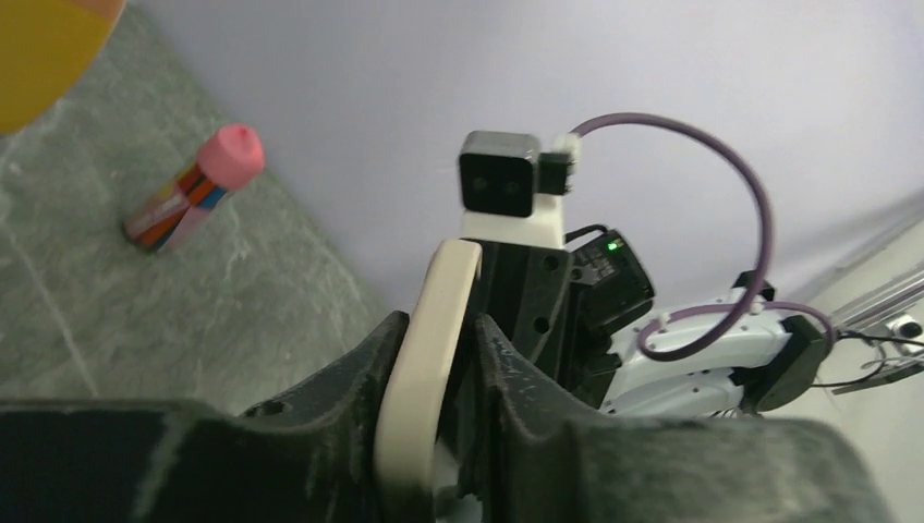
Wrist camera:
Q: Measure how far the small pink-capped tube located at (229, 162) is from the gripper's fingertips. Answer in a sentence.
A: The gap is 28.0 cm.
